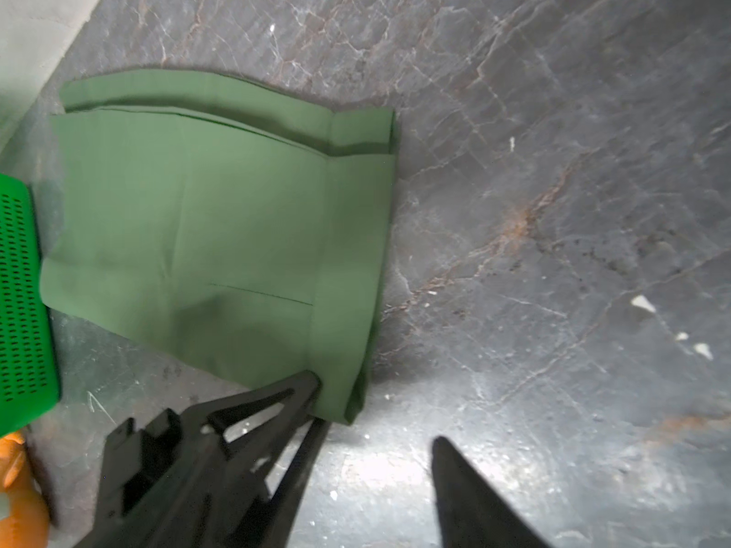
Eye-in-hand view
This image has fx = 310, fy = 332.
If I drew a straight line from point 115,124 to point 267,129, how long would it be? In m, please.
Approx. 0.179 meters.
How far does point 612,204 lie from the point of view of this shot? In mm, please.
Approx. 148 millimeters.
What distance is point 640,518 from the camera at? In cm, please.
Approx. 15.3 centimeters.
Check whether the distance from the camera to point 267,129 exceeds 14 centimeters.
Yes.
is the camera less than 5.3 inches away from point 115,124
No.
